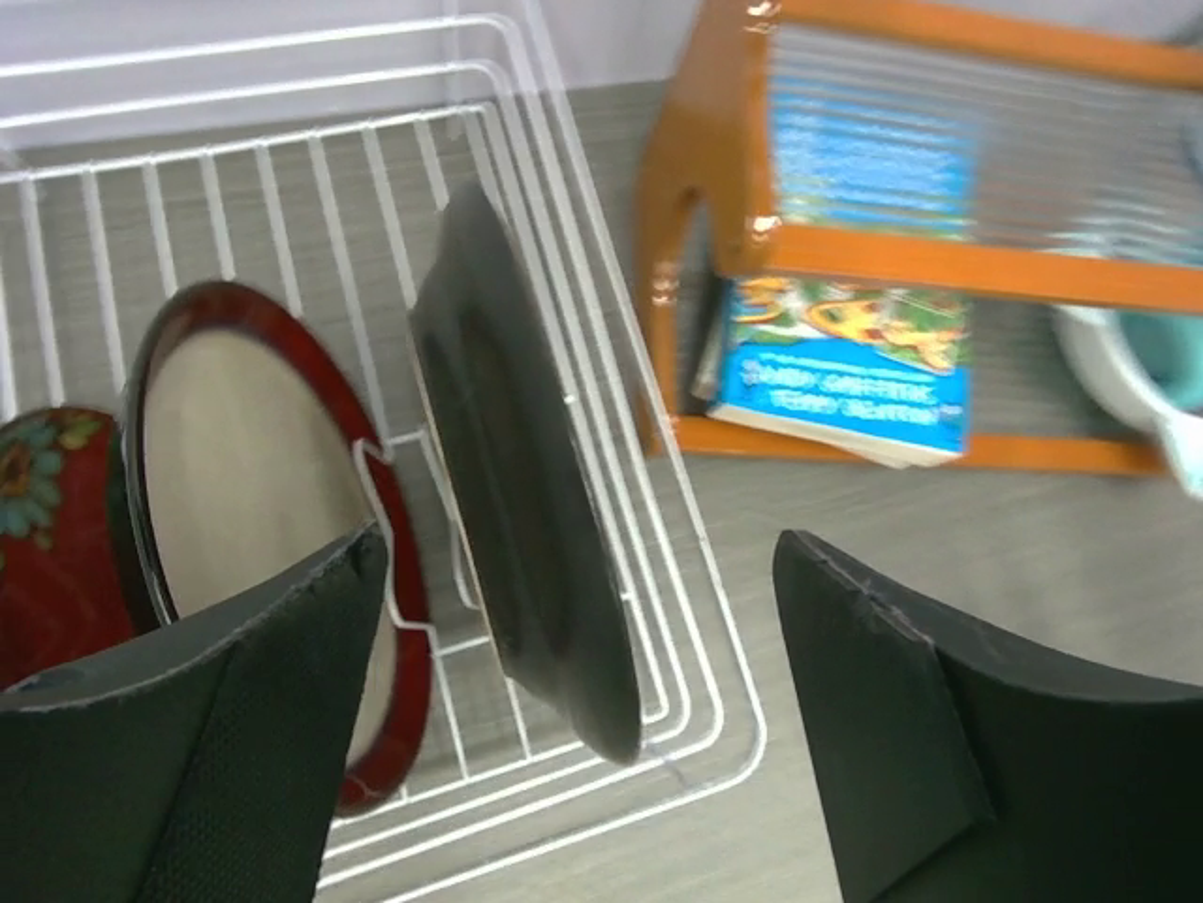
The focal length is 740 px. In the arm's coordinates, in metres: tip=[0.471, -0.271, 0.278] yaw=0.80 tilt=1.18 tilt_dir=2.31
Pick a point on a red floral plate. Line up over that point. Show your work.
Red floral plate: pixel (64, 612)
Where the gripper would land: (563, 575)
Error right in the picture: about -0.175 m
Error up in the picture: about -0.001 m
Picture right, in the arm's axes = (cos(yaw), sin(yaw)) = (cos(0.80), sin(0.80)) = (0.697, 0.717)
Picture up, in the arm's axes = (-sin(yaw), cos(yaw)) = (-0.717, 0.697)
Move = error right * picture right + error up * picture up = -0.175 * (0.697, 0.717) + (-0.001) * (-0.717, 0.697) = (-0.121, -0.126) m
Goal = tip + move = (0.471, -0.271) + (-0.121, -0.126) = (0.350, -0.397) m
Length of the move = sqrt((-0.121)^2 + (-0.126)^2) = 0.175 m
Lined up before the move (within 0.02 m)? 0.175 >= 0.02, so no
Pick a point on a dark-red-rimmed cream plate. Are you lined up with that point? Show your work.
Dark-red-rimmed cream plate: pixel (245, 424)
Where the gripper would land: (563, 575)
Error right in the picture: about -0.116 m
Error up in the picture: about 0.072 m
Picture right, in the arm's axes = (cos(yaw), sin(yaw)) = (cos(0.80), sin(0.80)) = (0.697, 0.717)
Picture up, in the arm's axes = (-sin(yaw), cos(yaw)) = (-0.717, 0.697)
Move = error right * picture right + error up * picture up = -0.116 * (0.697, 0.717) + 0.072 * (-0.717, 0.697) = (-0.132, -0.033) m
Goal = tip + move = (0.471, -0.271) + (-0.132, -0.033) = (0.339, -0.304) m
Length of the move = sqrt((-0.132)^2 + (-0.033)^2) = 0.136 m
Lined up (within 0.02 m)? 0.136 >= 0.02, so no
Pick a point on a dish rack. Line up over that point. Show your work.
Dish rack: pixel (314, 211)
Where the gripper would land: (563, 575)
Error right in the picture: about -0.126 m
Error up in the picture: about 0.236 m
Picture right, in the arm's axes = (cos(yaw), sin(yaw)) = (cos(0.80), sin(0.80)) = (0.697, 0.717)
Picture up, in the arm's axes = (-sin(yaw), cos(yaw)) = (-0.717, 0.697)
Move = error right * picture right + error up * picture up = -0.126 * (0.697, 0.717) + 0.236 * (-0.717, 0.697) = (-0.257, 0.074) m
Goal = tip + move = (0.471, -0.271) + (-0.257, 0.074) = (0.214, -0.197) m
Length of the move = sqrt((-0.257)^2 + 0.074^2) = 0.267 m
Lined up before the move (within 0.02 m)? 0.267 >= 0.02, so no
